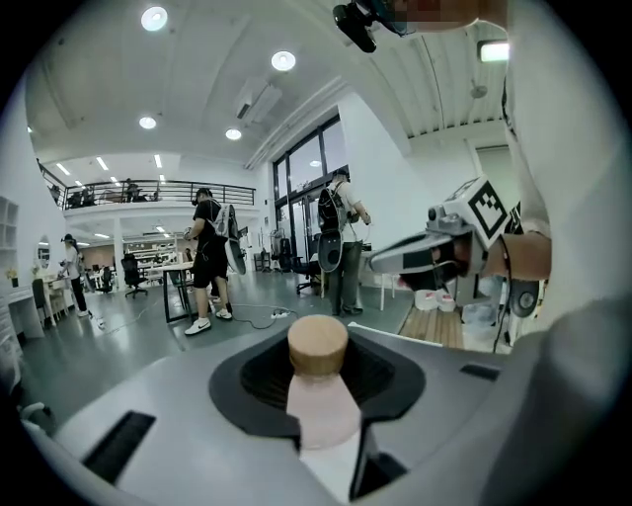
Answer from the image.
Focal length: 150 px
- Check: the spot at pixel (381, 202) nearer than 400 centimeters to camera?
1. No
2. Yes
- 2.
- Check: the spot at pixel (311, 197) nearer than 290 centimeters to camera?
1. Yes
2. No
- 2.
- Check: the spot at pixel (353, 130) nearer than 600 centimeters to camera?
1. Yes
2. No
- 1.
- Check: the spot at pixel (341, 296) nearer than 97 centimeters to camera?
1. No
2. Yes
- 1.
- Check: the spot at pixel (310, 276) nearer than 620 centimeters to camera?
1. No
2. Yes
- 2.
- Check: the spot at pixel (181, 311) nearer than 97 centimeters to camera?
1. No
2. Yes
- 1.
